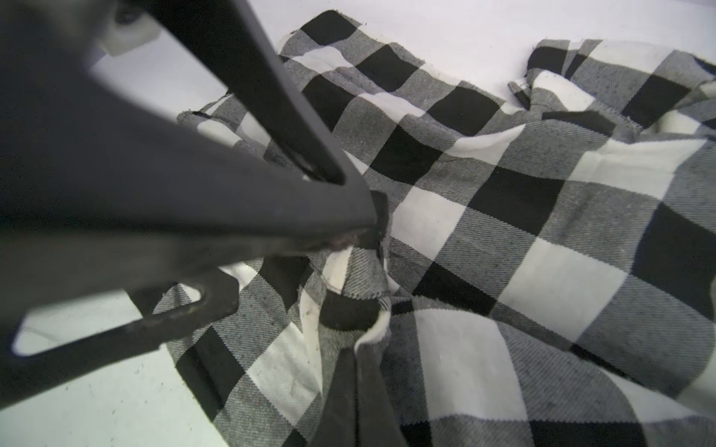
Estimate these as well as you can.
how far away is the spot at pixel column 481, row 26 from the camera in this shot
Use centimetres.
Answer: It's about 24.8 cm away.
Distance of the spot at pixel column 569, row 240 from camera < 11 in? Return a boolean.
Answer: True
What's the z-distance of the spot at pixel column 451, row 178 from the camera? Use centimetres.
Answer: It's about 17.5 cm away.
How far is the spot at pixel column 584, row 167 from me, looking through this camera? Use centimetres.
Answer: Estimated at 14.3 cm.
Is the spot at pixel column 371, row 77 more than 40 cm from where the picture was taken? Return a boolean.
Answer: False
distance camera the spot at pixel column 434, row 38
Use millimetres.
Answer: 249 mm, roughly.
